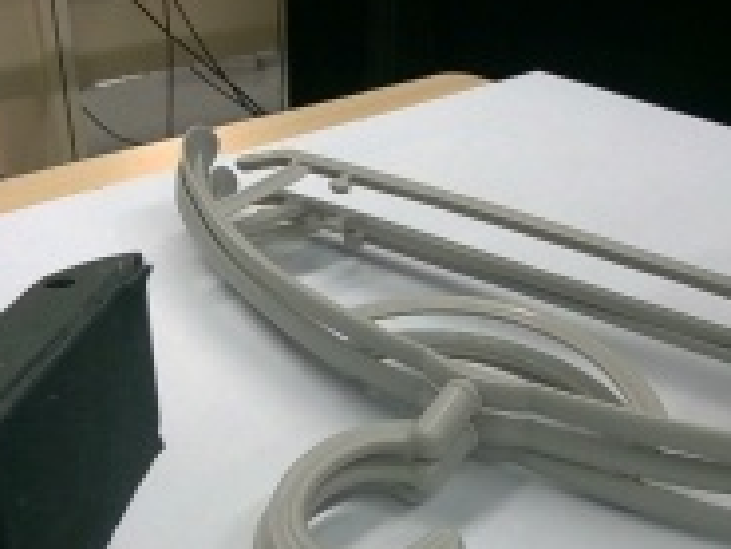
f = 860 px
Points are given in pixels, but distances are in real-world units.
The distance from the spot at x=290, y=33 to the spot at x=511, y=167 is 110.5cm.
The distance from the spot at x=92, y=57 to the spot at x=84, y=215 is 138.1cm.
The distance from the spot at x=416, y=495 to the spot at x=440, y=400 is 3.2cm.
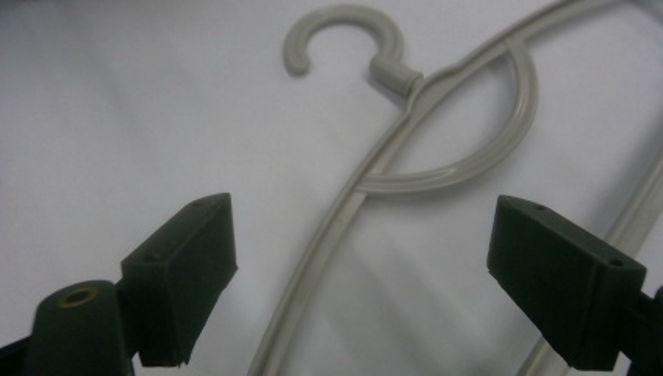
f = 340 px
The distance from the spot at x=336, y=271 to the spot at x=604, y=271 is 9.2cm.
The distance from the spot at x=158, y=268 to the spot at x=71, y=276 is 11.3cm.
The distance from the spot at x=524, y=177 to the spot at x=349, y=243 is 8.6cm.
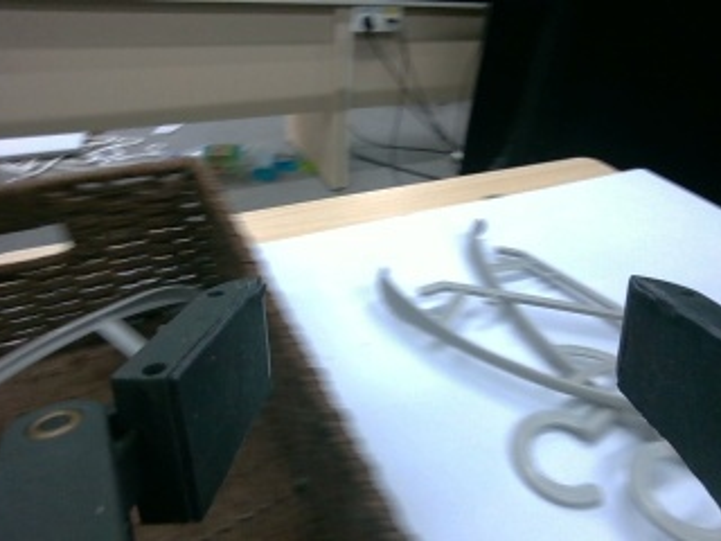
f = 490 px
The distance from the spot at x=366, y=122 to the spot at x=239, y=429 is 235.5cm.
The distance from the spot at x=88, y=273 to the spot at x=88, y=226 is 3.5cm.
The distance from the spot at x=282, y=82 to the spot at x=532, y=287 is 140.9cm.
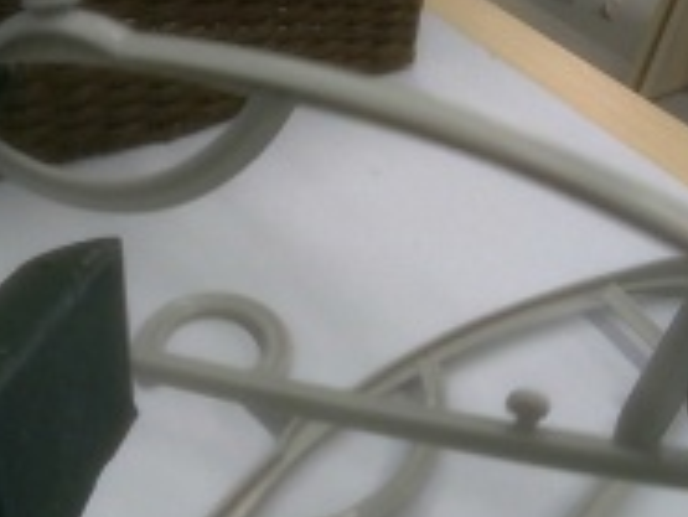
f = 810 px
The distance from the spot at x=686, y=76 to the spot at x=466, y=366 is 184.0cm.
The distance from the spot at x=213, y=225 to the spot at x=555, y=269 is 17.2cm.
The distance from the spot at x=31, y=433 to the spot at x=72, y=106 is 35.4cm.
